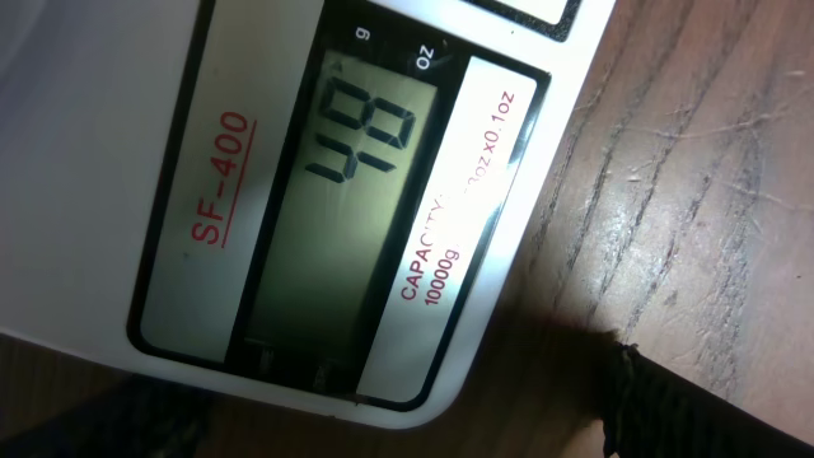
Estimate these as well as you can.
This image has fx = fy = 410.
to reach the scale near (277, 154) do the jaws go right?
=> No
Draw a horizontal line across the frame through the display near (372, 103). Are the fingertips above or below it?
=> Below
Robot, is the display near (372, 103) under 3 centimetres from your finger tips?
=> No
